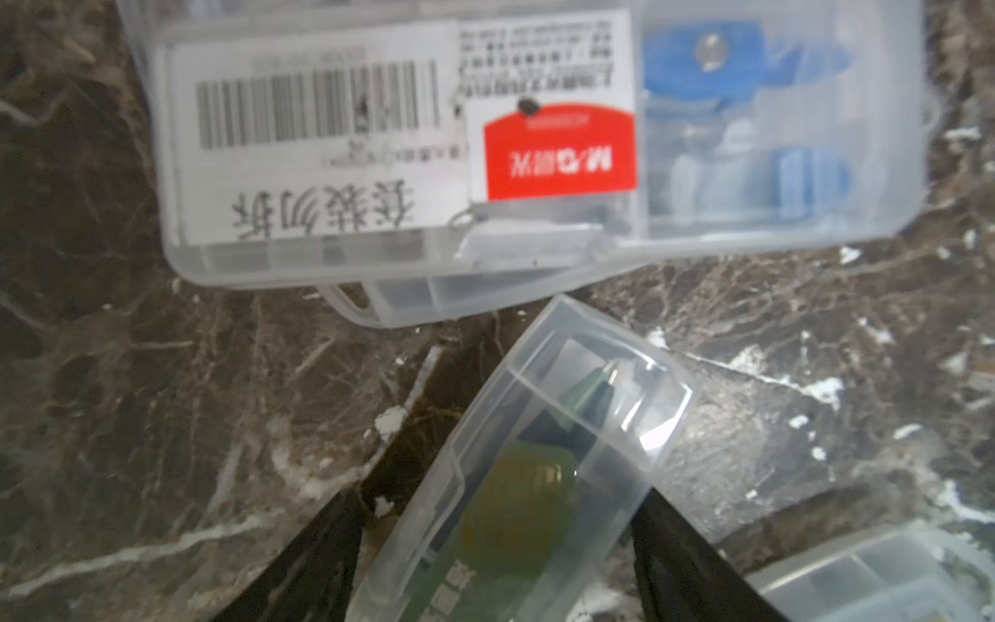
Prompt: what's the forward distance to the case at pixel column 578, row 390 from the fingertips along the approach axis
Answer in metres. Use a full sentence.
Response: The forward offset of the case at pixel column 578, row 390 from the gripper's fingertips along the approach axis is 0.013 metres.

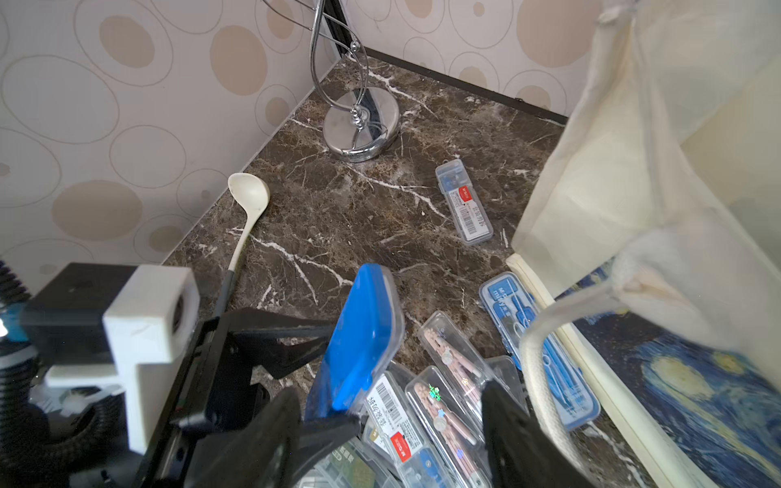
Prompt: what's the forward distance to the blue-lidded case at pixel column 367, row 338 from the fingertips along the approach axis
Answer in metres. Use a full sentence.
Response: The forward offset of the blue-lidded case at pixel column 367, row 338 from the gripper's fingertips along the approach axis is 0.035 metres.

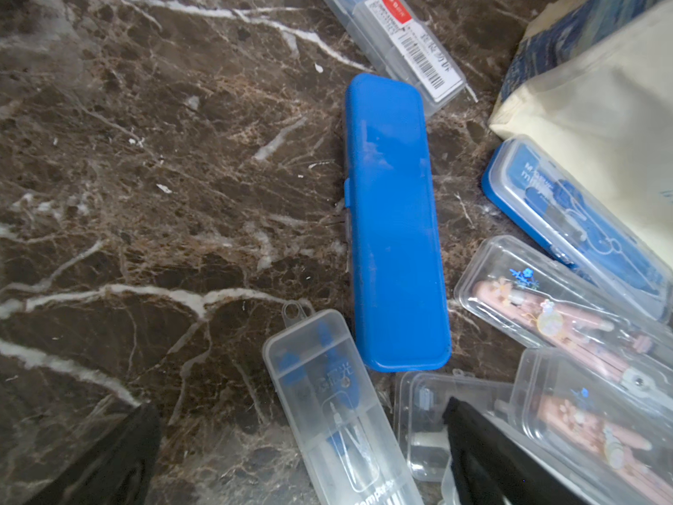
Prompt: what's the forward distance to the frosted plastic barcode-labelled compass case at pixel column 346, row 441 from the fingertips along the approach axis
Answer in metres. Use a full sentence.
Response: The forward offset of the frosted plastic barcode-labelled compass case at pixel column 346, row 441 from the gripper's fingertips along the approach axis is 0.019 metres.

